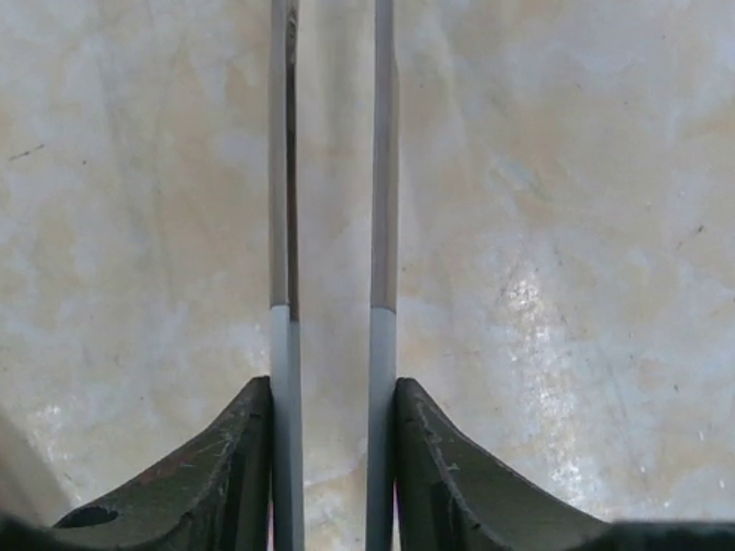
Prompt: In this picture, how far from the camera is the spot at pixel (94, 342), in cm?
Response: 20.8 cm

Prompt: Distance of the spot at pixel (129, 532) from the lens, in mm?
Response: 64 mm

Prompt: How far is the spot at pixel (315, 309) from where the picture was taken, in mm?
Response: 205 mm

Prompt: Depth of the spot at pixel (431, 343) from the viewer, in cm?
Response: 20.4 cm

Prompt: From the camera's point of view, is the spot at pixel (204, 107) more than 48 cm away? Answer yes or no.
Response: no

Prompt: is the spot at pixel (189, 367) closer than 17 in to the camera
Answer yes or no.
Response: yes

